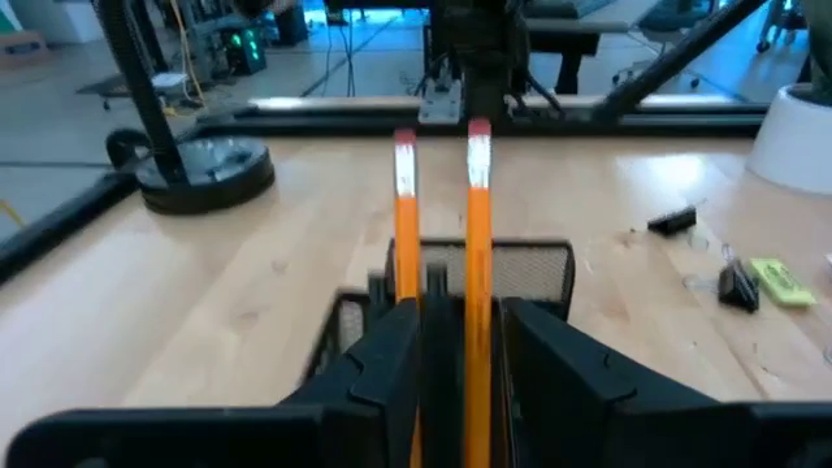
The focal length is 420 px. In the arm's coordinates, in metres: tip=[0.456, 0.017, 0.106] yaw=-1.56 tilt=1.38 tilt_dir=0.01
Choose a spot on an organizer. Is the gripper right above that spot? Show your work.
Organizer: at (521, 276)
Where the gripper would land: (458, 317)
Offset right in the image ≈ 0.047 m
Offset up in the image ≈ 0.112 m
Image right, in the arm's axes = (cos(yaw), sin(yaw)) = (cos(-1.56), sin(-1.56)) = (0.011, -1.000)
Image up, in the arm's axes = (-sin(yaw), cos(yaw)) = (1.000, 0.011)
Move = offset right × image right + offset up × image up = 0.047 × (0.011, -1.000) + 0.112 × (1.000, 0.011) = (0.113, -0.046) m
Target = tip + move = (0.456, 0.017) + (0.113, -0.046) = (0.569, -0.029) m
Distance to move = √(0.113² + (-0.046)²) = 0.122 m
Lined up (within 0.02 m)? 0.122 ≥ 0.02, so no
